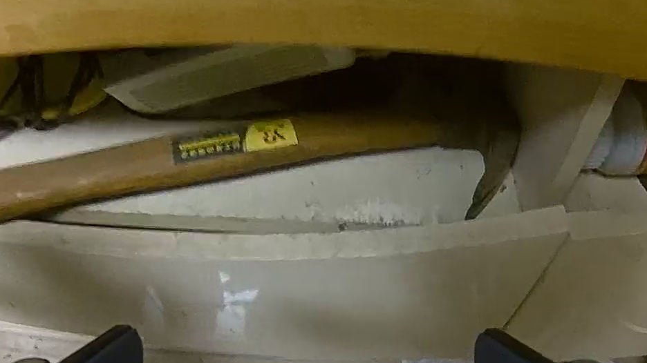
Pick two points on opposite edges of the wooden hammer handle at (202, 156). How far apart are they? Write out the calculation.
Physical size ≈ 2.2 cm
Edge pixels: (198, 132), (207, 181)
Size in the image = √((207 − 198)² + (181 − 132)²) = 50 px
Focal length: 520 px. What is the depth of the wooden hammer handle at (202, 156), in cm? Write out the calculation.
Distance from the camera = focal length × physical size / size in the image = 520 × 2.2 / 50 = 22.9 cm
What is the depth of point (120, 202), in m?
0.225
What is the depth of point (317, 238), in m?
0.209
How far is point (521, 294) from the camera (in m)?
0.221
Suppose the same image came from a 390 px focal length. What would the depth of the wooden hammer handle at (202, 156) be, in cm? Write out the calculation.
Distance from the camera = focal length × physical size / size in the image = 390 × 2.2 / 50 = 17.2 cm
